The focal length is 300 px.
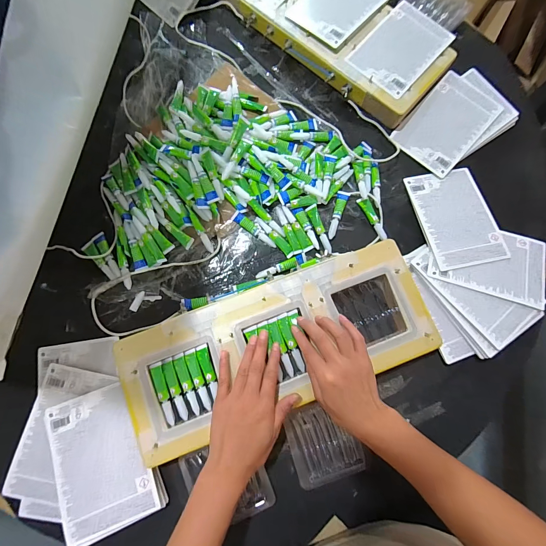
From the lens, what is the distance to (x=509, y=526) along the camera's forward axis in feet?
0.941

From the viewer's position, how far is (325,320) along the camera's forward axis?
1.299ft

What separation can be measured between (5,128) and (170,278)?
250mm

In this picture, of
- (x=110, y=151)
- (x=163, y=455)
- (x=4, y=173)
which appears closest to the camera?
(x=4, y=173)

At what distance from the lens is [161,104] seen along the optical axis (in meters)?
0.509

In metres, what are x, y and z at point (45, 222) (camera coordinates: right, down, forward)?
(-0.260, -0.058, 0.342)

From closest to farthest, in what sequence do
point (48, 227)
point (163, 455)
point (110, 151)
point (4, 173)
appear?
point (4, 173), point (48, 227), point (163, 455), point (110, 151)

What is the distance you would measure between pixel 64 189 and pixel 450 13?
2.325 ft

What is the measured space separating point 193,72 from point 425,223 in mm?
479

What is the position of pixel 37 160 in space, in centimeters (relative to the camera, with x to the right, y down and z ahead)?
(-25.9, -12.4, 32.9)

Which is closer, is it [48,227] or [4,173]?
[4,173]

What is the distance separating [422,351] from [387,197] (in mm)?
247

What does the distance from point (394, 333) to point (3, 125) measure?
20.93 inches

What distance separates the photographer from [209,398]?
39.8 centimetres

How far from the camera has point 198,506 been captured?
32.1 cm

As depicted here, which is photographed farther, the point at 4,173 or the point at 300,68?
the point at 300,68

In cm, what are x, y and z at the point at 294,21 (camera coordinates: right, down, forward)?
(3.8, -43.6, 51.7)

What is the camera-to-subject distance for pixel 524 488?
1059 mm

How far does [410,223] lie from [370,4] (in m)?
0.385

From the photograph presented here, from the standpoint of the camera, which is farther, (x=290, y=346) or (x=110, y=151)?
(x=110, y=151)

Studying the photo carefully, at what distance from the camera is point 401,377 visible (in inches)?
17.30

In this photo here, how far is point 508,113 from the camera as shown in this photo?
1.659ft

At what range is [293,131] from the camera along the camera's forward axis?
499 mm
